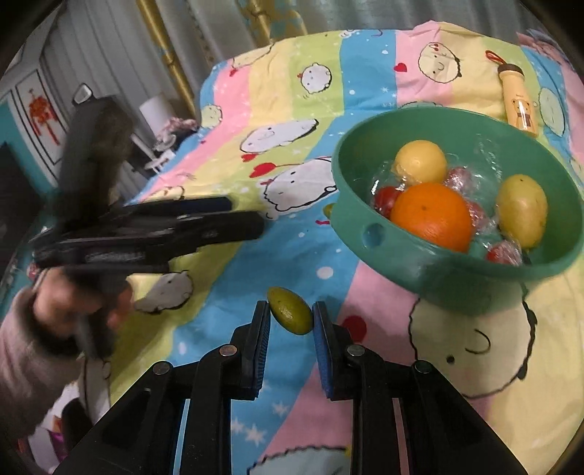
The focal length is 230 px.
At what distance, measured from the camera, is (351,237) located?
0.102 metres

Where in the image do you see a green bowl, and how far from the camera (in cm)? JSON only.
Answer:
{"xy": [431, 263], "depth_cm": 7.3}

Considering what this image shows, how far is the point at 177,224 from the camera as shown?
105mm

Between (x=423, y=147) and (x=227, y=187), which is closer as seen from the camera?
(x=423, y=147)

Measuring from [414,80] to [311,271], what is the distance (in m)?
0.426

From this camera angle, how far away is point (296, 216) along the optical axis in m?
0.232

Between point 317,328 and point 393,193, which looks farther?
point 393,193

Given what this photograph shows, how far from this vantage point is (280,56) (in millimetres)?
400

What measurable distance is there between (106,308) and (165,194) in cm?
33.4

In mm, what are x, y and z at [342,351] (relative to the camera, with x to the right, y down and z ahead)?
(20, 39, 80)

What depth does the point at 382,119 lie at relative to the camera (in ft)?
0.568

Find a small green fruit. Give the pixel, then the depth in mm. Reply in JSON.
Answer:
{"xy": [290, 311], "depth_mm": 113}

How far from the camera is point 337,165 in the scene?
0.446 feet

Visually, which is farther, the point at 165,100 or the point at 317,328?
the point at 165,100

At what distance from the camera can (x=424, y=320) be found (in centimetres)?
12.4

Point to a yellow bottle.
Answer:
(518, 104)

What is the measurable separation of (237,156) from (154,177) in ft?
0.866

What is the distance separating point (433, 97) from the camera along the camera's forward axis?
0.298 m

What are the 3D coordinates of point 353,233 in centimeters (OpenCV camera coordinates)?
(2.9, -0.8, 10.1)

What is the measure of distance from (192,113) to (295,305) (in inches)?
50.93
